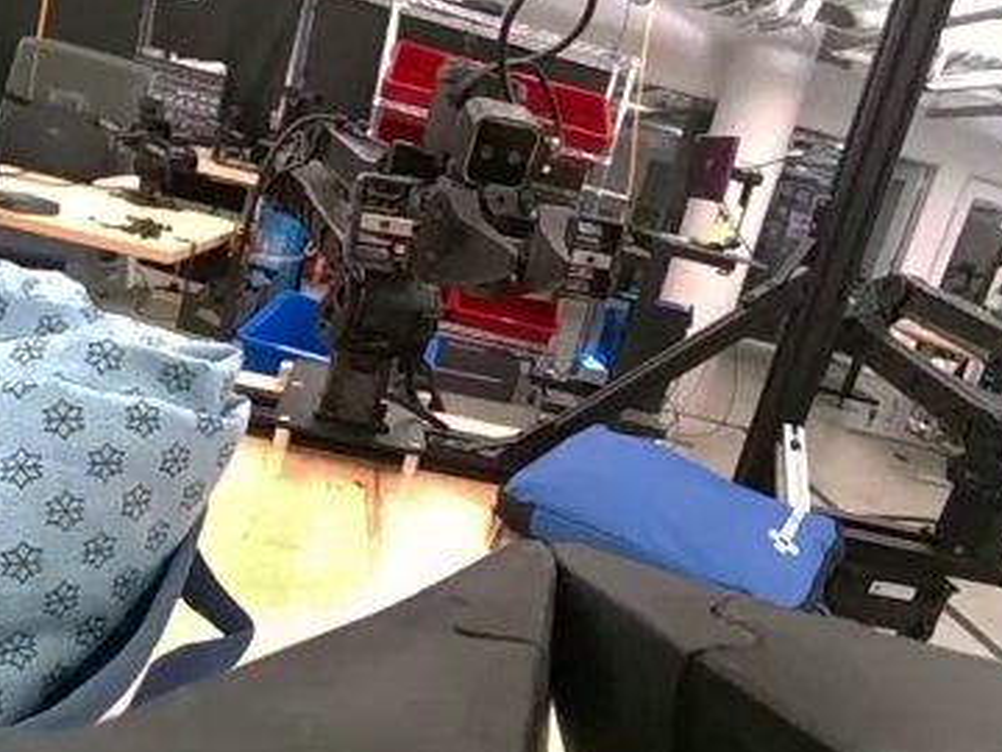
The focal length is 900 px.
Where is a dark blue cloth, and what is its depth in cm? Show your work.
Position in the image: (608, 494)
Edge pixels: (524, 470), (835, 557)
Apparent span = √((835 − 524)² + (557 − 470)²) = 323 px
Real span ≈ 23.0 cm
Depth = focal length × real span / apparent span = 900 × 23.0 / 323 = 64.1 cm
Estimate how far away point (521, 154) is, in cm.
58.2
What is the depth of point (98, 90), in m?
2.765
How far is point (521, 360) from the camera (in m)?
4.003
